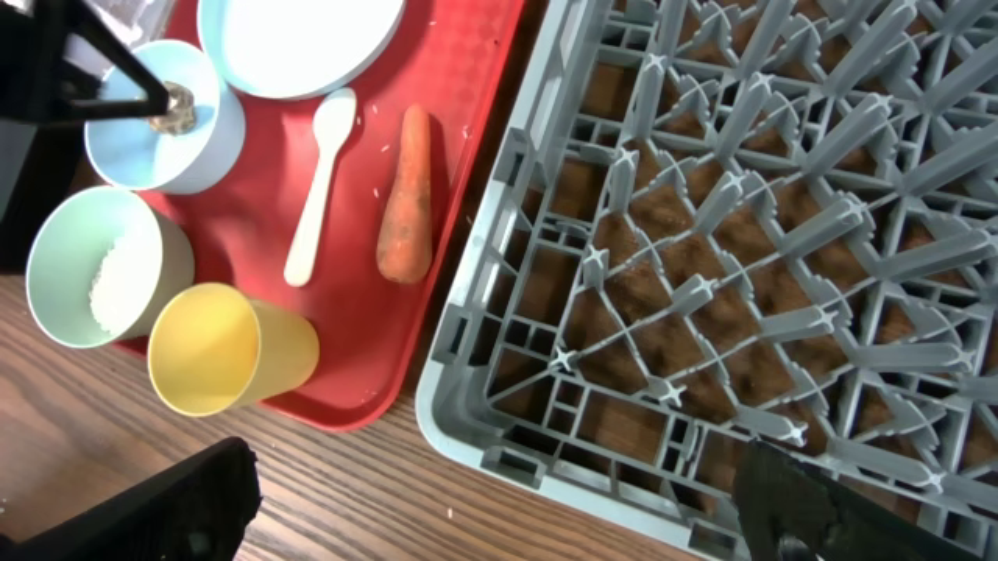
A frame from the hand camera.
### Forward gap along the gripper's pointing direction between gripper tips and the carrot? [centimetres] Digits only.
24.4

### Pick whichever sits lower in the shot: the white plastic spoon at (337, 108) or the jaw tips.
The jaw tips.

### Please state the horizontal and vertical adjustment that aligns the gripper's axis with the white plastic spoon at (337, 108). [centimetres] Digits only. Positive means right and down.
-12.2, -3.0

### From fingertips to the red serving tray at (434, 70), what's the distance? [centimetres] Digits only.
35.0

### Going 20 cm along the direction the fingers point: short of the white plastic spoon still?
Yes.

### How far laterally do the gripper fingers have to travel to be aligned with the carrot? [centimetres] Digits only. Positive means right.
-5.8

